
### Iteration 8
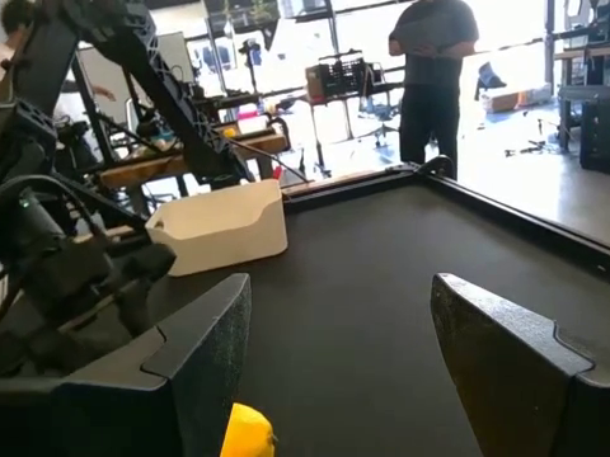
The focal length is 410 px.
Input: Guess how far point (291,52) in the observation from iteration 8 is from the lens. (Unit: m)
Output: It's about 3.49 m away.

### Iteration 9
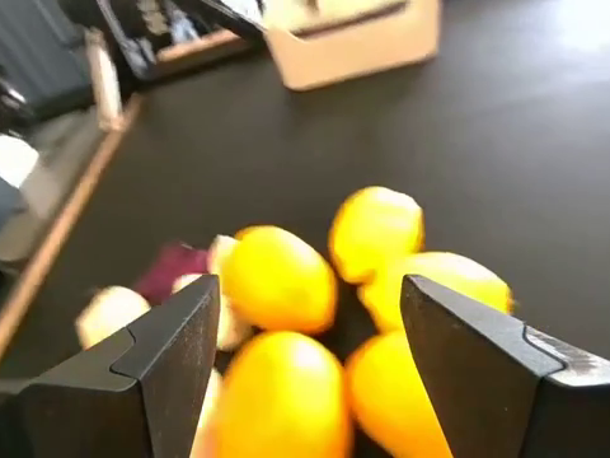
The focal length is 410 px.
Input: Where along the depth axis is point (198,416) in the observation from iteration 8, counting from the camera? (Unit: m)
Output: Looks like 0.07 m.

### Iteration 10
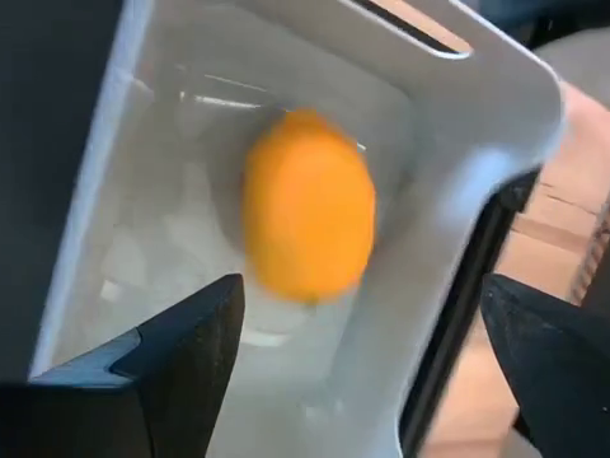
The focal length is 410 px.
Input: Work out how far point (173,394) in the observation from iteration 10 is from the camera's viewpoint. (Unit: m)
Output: The camera is 0.07 m from point (173,394) in the observation from iteration 10.
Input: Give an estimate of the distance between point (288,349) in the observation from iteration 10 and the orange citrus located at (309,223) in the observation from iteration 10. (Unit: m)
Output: Roughly 0.10 m.

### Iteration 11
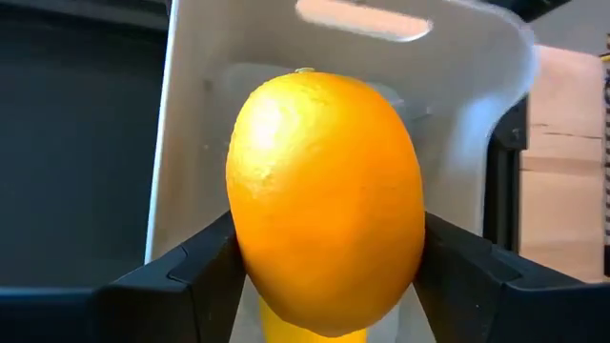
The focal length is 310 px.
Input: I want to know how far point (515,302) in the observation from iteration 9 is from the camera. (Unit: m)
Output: Roughly 0.25 m.
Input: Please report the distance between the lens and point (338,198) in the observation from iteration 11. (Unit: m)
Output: Somewhere near 0.07 m.
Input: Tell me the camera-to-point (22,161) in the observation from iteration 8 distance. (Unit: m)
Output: I'd estimate 0.37 m.
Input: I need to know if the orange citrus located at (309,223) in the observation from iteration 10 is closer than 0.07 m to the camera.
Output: No.
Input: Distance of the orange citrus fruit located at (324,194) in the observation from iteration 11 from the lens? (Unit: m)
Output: That's 0.07 m.
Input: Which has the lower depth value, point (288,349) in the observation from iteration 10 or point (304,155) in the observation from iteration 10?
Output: Going with point (304,155) in the observation from iteration 10.
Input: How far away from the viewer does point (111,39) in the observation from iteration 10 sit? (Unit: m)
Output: 0.17 m from the camera.
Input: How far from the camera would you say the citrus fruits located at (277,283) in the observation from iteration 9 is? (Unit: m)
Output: Its depth is about 0.23 m.
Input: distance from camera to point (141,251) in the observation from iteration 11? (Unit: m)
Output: The camera is 0.17 m from point (141,251) in the observation from iteration 11.
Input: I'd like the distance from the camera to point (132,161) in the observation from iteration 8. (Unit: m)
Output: 1.79 m.
